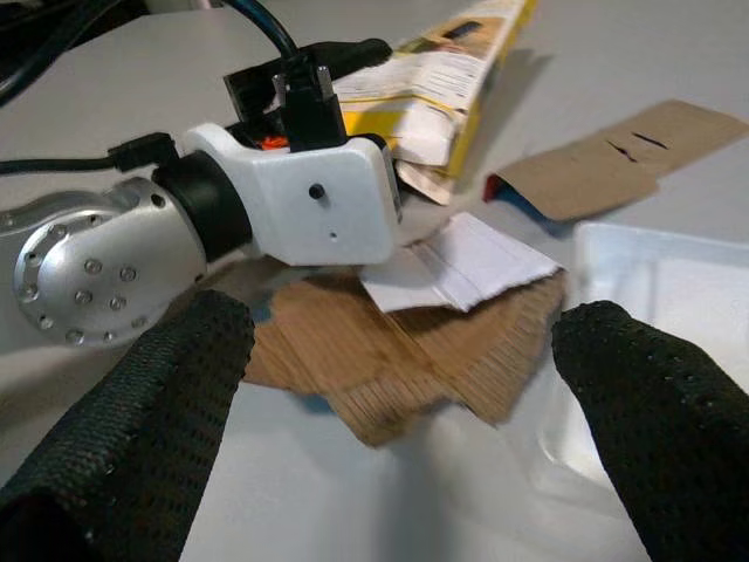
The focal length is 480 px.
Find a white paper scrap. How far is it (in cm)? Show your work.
Position in the image: (469, 262)
Opposite edges: (375, 300), (513, 240)
Size in pixels = √((513 − 375)² + (300 − 240)²) = 150 px
Actual size ≈ 6.0 cm
Depth = focal length × actual size ÷ size in pixels = 480 × 6.0 ÷ 150 = 19.2 cm
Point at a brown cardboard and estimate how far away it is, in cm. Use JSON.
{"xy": [606, 170], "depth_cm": 24.4}
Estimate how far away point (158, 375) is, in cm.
6.7
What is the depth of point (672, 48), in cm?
35.0
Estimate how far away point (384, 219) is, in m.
0.163
